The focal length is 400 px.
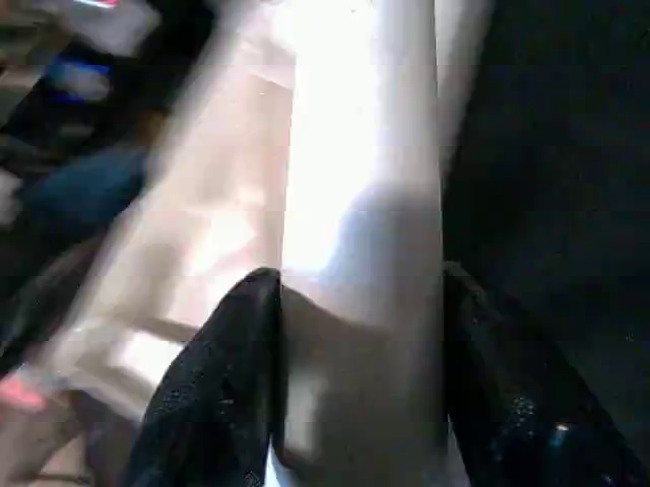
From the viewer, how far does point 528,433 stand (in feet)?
0.202

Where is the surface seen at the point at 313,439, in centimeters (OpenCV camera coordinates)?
(-0.3, 3.8, 7.9)

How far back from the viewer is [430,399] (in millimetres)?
83

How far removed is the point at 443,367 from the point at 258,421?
0.041m

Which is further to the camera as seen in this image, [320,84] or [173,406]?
[320,84]

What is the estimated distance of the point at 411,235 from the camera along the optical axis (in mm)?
88

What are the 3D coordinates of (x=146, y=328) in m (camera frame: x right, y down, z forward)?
(-0.144, 0.065, 0.323)

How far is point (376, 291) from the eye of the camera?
0.084 meters

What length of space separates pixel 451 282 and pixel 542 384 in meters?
0.032

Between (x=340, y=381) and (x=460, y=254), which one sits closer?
(x=340, y=381)

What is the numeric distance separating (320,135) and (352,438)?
6.6cm

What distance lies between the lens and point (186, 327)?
0.298m

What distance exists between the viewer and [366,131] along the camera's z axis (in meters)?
0.091

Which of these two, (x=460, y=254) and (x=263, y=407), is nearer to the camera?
(x=263, y=407)

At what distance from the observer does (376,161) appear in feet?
0.295

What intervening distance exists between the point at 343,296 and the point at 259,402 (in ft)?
0.087

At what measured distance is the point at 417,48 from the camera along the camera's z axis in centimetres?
9.7

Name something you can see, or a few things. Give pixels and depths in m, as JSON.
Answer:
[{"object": "table leg", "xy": [365, 202], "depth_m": 0.088}]
